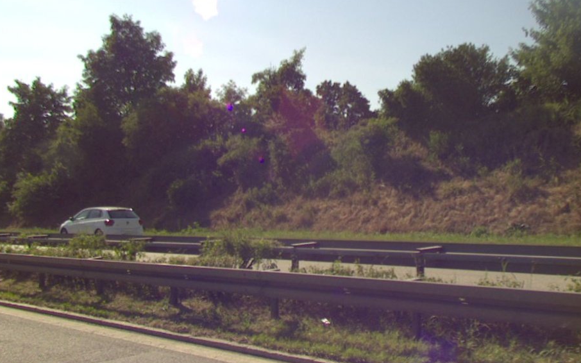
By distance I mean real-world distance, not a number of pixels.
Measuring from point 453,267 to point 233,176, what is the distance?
3131cm

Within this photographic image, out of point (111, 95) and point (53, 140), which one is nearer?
point (111, 95)

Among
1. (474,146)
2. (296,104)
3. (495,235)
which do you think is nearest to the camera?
(495,235)

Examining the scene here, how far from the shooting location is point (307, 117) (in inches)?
1613

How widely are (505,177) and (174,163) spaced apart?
75.8 feet

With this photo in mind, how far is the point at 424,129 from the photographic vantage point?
109 ft

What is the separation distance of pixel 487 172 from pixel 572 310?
23.7m

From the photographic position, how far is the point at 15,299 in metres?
10.9

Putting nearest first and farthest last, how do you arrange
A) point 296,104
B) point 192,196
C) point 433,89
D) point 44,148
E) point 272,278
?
point 272,278 → point 433,89 → point 192,196 → point 296,104 → point 44,148

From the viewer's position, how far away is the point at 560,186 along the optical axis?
25.2m

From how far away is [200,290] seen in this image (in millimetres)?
8122

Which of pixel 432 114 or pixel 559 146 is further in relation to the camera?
pixel 432 114

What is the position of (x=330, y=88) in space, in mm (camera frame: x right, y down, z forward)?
(2577, -5847, 41650)

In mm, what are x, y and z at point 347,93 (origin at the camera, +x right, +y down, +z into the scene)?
(3572, -5295, 39967)

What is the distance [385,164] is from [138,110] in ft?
70.7

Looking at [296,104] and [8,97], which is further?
[8,97]

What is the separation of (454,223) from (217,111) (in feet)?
74.1

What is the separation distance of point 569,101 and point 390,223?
1115 cm

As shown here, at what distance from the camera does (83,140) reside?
45612 mm

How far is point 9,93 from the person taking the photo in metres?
61.9

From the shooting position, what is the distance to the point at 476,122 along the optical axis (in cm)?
3256

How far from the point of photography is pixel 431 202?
28.1 m

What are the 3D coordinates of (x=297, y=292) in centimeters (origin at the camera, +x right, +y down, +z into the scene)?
(8, 120, 700)
